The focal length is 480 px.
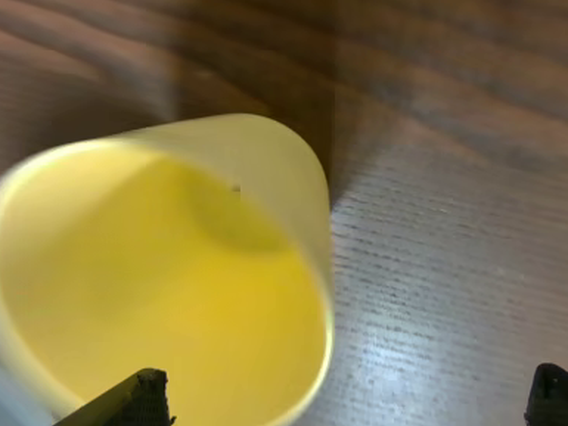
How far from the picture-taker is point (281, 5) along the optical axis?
0.155m

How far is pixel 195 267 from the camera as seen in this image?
0.558 feet

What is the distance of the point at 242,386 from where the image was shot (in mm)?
127

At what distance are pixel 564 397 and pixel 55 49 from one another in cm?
18.4

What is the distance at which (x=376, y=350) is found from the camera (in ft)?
0.645

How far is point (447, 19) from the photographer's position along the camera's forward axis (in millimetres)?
147

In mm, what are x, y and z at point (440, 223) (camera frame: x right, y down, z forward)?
(58, 4, 171)

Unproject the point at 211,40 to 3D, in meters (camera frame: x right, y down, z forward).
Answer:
(-0.024, -0.057, 0.164)

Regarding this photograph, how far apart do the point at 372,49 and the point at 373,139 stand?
1.17 inches

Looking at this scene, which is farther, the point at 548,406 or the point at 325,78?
the point at 325,78

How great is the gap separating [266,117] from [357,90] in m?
0.033

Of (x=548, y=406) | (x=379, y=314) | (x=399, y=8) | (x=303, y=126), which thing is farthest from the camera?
(x=379, y=314)

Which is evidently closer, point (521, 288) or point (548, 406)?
point (548, 406)

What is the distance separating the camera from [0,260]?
0.111 meters

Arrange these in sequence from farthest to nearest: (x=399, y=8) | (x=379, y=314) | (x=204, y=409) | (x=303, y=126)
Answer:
(x=379, y=314) > (x=303, y=126) > (x=399, y=8) > (x=204, y=409)

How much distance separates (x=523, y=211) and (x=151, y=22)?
0.472 feet

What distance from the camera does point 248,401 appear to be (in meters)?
0.121

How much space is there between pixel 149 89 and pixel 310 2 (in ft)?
0.209

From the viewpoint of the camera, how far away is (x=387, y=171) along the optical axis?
168mm

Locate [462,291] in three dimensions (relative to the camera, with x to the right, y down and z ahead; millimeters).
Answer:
(69, 30, 179)

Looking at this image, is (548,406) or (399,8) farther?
(399,8)

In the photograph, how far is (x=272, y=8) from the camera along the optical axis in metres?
0.156

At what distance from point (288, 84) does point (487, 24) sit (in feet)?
0.219
